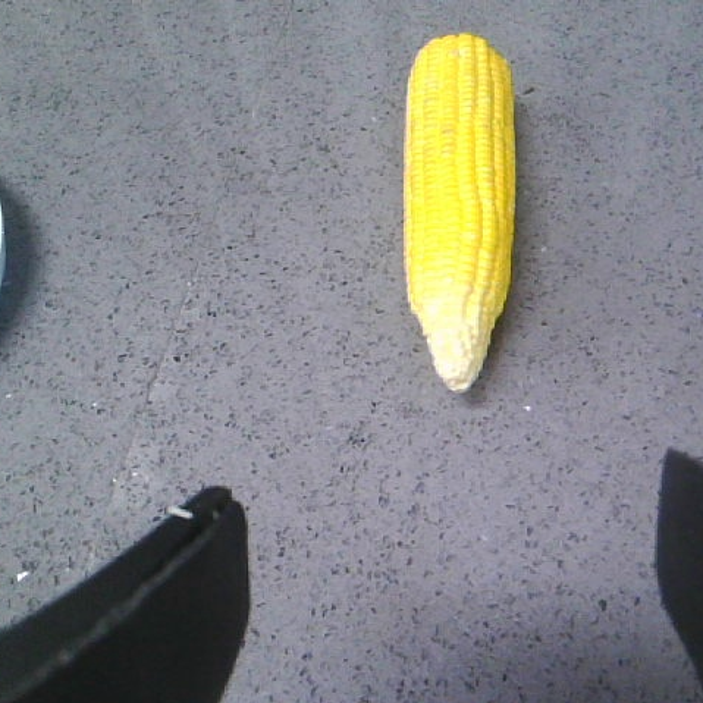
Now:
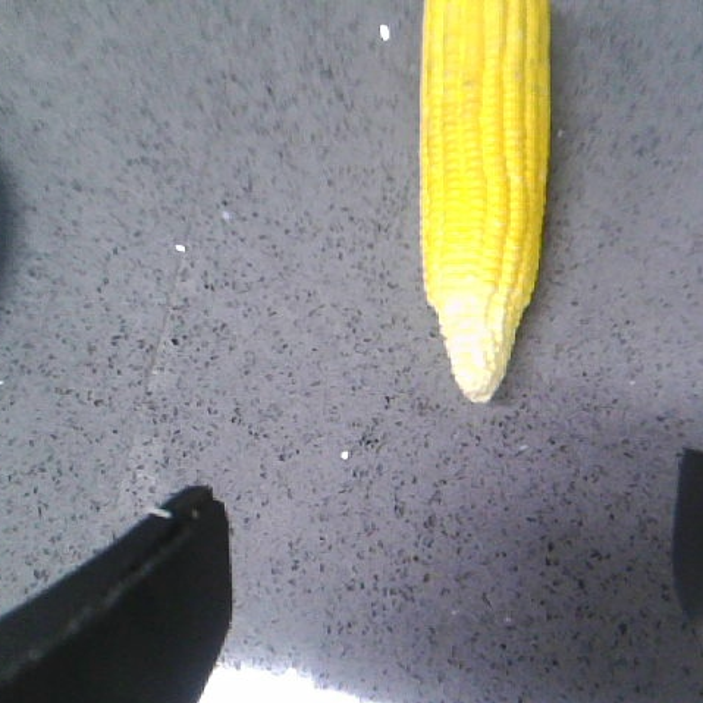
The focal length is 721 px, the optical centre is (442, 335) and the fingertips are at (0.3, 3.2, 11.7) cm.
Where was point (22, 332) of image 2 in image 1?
[34, 352]
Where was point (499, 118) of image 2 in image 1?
[472, 158]
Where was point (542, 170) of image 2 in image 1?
[510, 204]
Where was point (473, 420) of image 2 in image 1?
[453, 421]
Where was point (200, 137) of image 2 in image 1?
[210, 197]
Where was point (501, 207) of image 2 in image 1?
[475, 223]
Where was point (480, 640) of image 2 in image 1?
[463, 619]
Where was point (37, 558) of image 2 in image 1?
[27, 550]
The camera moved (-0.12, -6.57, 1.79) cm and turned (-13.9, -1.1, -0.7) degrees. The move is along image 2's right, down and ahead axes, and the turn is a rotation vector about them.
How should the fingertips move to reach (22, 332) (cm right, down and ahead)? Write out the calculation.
Same point in image 1: (34, 352)
Lens distortion: small
Corrected for the turn = (34, 352) rotated by (13.9, 1.1, 0.7) degrees = (43, 170)
Shift in y = 170 - 332 = -162 px
Pixels from centre = 170 - 335 = -165 px
Depth = (focal length · move down - pixels from centre · move ahead) / shift = (721 · (-6.57) - (-165) · 1.79) / (-162) = (-4736.97 - (-295.35)) / (-162) = -4441.62 / (-162) = 27.4 cm
Right of the camera ≈ -15.8 cm
Down from the camera ≈ -0.1 cm
From the fingertips = (right, down, depth) - fingertips = (-15.8, -0.1, 27.4) - (0.3, 3.2, 11.7) = (-16.1, -3.3, 15.7) cm
Between the fingers? no
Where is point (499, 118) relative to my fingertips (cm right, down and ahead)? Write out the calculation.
Same point in image 1: (472, 158)
Lens distortion: small
Corrected for the turn = (472, 158) rotated by (13.9, 1.1, 0.7) degrees = (493, -43)
Shift in y = -43 - 118 = -161 px
Pixels from centre = -43 - 335 = -378 px
Depth = (focal length · move down - pixels from centre · move ahead) / shift = (721 · (-6.57) - (-378) · 1.79) / (-161) = (-4736.97 - (-676.62)) / (-161) = -4060.35 / (-161) = 25.2 cm
Right of the camera = (x - centre x) · depth / focal length = (499 - 442) · 25.2 / 721 = 2.0 cm
Down from the camera = (y - centre y) · depth / focal length = (118 - 335) · 25.2 / 721 = -7.6 cm
From the fingertips = (right, down, depth) - fingertips = (2.0, -7.6, 25.2) - (0.3, 3.2, 11.7) = (1.7, -10.8, 13.5) cm
Between the fingers? no
